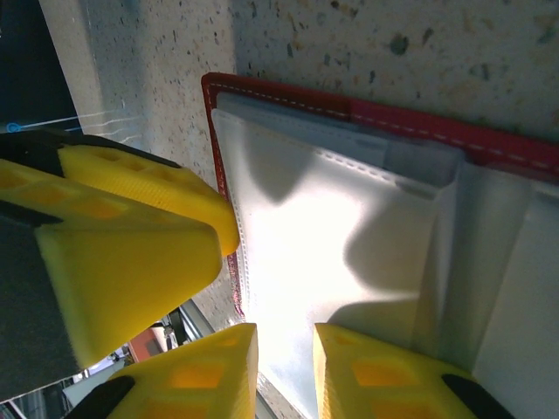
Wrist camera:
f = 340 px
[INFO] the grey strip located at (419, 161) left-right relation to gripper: right
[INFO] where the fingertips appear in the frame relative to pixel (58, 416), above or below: above
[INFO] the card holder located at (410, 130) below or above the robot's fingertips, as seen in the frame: above
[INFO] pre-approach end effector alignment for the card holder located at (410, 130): right 2.2 centimeters; up 5.9 centimeters
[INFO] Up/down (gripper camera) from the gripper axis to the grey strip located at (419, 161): up
